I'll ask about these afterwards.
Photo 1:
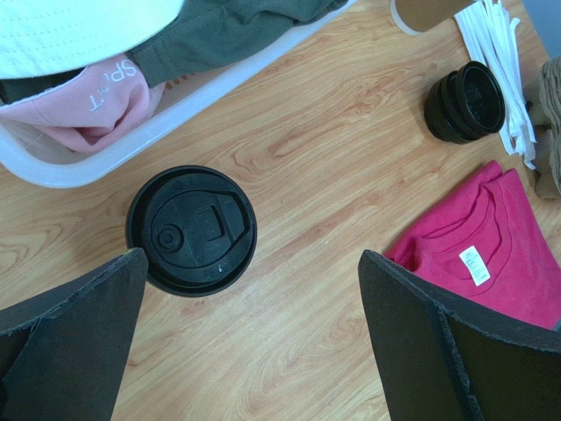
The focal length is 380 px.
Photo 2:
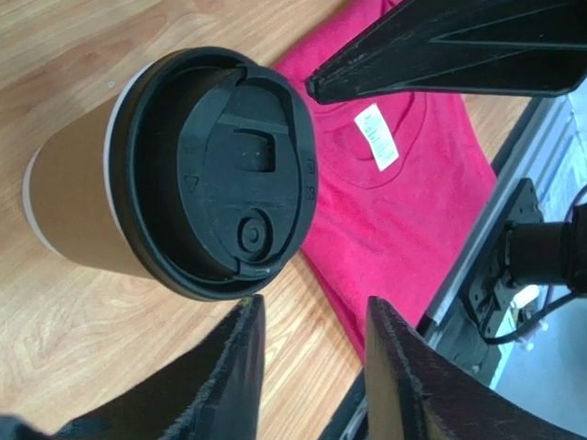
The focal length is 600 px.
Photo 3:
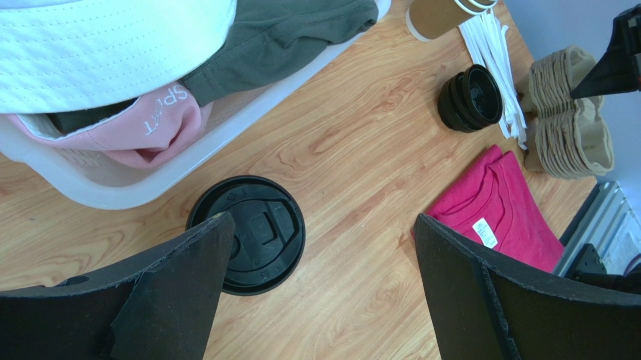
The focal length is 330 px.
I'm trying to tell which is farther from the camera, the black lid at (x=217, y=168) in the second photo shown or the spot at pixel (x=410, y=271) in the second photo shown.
spot at pixel (x=410, y=271) in the second photo shown
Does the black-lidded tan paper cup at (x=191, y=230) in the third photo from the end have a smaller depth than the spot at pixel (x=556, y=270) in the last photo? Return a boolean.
true
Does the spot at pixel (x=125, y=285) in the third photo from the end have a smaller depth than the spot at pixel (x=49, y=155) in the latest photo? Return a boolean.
true
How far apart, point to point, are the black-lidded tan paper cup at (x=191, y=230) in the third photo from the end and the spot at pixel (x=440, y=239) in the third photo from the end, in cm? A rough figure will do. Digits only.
33
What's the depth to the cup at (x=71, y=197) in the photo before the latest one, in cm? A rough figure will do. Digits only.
22
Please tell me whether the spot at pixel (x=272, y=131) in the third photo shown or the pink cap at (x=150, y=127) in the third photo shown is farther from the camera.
spot at pixel (x=272, y=131) in the third photo shown
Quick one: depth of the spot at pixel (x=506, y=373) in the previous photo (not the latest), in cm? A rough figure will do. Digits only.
60
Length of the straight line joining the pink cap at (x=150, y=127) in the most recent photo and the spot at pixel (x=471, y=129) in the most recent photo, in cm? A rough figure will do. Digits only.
43
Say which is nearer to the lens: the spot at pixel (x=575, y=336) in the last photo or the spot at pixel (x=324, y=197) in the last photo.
spot at pixel (x=575, y=336) in the last photo
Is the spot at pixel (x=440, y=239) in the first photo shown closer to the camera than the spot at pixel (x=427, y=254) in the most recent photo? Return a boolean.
false
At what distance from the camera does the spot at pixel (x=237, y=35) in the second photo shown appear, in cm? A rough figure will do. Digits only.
36
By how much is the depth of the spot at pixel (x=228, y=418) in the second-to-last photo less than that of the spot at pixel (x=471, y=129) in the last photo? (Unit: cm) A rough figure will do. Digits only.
40
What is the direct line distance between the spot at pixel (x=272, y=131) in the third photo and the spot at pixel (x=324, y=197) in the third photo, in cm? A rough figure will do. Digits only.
10
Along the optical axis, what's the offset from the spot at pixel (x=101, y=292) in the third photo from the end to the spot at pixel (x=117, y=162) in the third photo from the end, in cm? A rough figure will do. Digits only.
12
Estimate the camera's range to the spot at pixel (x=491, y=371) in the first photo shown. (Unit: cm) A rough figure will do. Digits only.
7
